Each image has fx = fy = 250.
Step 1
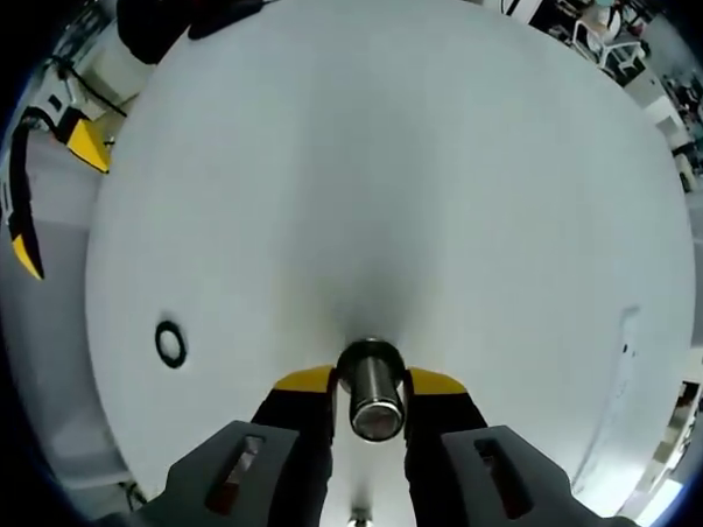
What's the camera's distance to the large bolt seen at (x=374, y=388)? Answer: 8.2 centimetres
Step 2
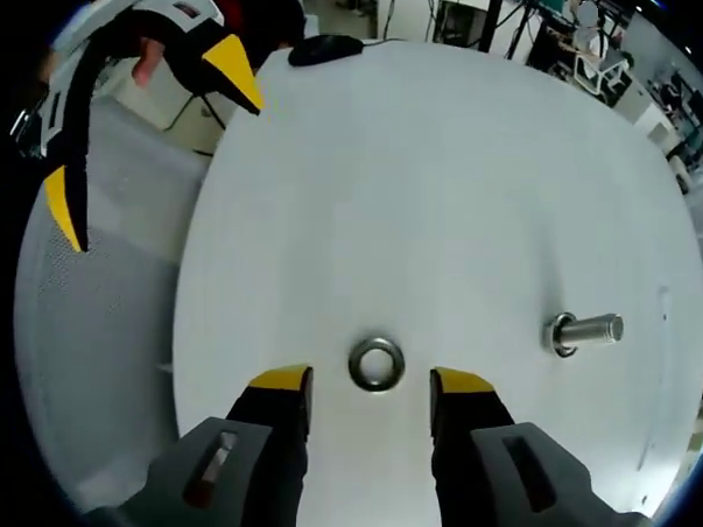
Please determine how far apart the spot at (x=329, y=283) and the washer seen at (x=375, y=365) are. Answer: 6.0 centimetres
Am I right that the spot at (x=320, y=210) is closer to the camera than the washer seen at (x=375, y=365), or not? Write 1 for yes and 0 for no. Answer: 0
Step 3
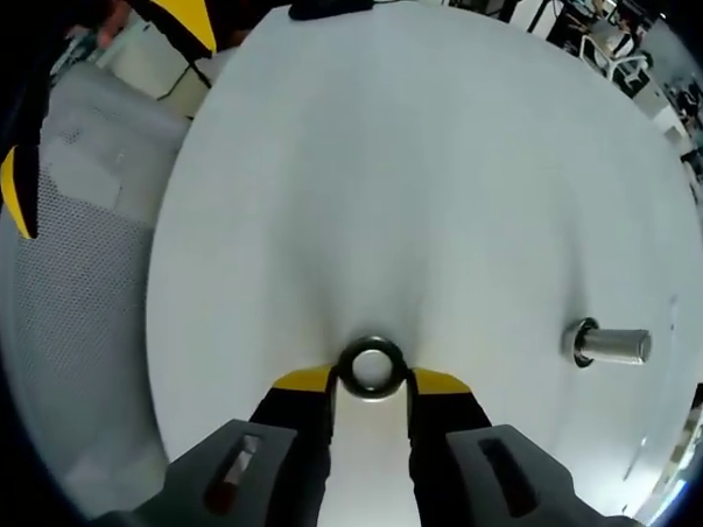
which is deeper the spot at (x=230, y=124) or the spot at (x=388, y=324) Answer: the spot at (x=230, y=124)
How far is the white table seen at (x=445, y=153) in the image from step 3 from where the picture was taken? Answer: 13.6 centimetres
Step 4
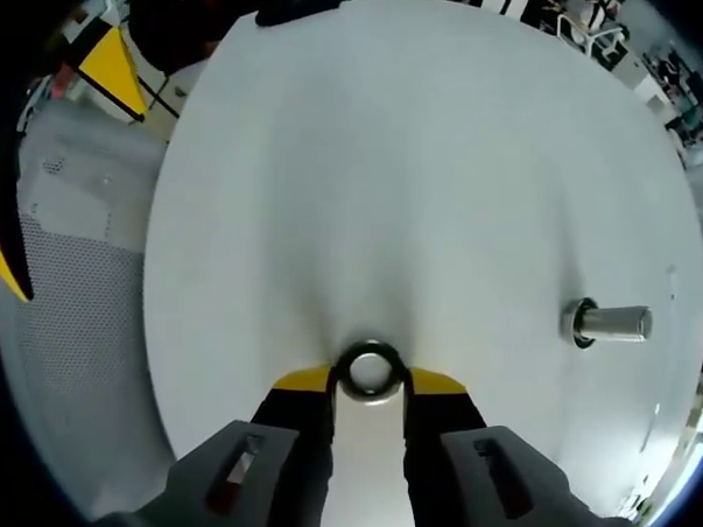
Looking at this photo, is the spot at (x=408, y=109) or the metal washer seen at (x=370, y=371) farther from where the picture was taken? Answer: the spot at (x=408, y=109)
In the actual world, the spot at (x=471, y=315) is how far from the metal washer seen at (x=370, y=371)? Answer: 6.0 centimetres
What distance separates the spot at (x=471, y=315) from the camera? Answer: 11.8 centimetres
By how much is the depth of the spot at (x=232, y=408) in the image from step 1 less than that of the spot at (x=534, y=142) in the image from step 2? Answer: 5.9 centimetres
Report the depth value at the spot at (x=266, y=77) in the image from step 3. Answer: 16.0 centimetres
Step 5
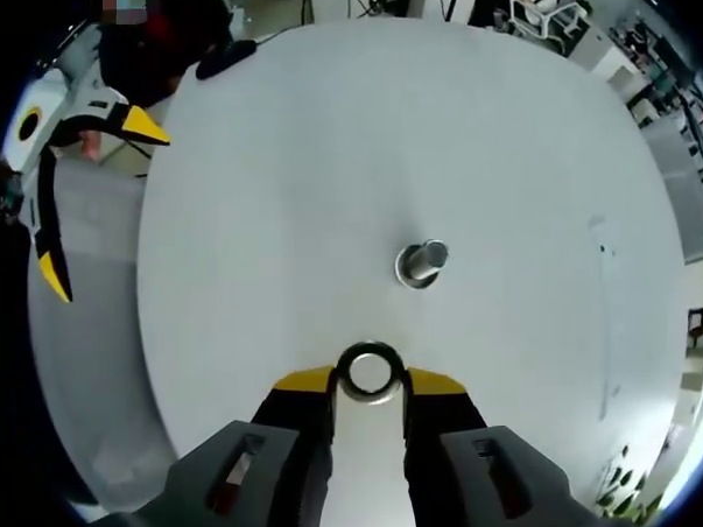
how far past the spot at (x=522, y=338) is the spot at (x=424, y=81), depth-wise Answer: 5.4 centimetres
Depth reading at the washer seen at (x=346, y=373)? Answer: 12.1 centimetres
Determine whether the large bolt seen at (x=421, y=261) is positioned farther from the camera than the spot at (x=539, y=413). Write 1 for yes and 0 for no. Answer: 0
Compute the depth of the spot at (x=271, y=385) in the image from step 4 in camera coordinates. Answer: 11.8 centimetres
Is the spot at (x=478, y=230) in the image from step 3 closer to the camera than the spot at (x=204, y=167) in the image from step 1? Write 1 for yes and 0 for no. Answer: 1
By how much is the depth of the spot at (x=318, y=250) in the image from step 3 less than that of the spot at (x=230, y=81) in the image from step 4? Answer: 3.0 centimetres
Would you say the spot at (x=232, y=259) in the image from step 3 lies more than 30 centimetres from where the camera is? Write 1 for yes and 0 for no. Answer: 0
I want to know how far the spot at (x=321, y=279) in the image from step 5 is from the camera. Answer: 20.6 centimetres
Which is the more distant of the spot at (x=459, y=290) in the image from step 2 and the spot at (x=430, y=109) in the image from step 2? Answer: the spot at (x=430, y=109) in the image from step 2
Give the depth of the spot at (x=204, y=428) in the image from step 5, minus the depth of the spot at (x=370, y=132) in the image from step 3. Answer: 4.3 centimetres
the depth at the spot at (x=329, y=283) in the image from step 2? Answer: 16.0 centimetres
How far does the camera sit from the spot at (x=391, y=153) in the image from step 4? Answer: 13.6 centimetres
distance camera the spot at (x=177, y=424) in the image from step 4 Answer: 11.4 centimetres
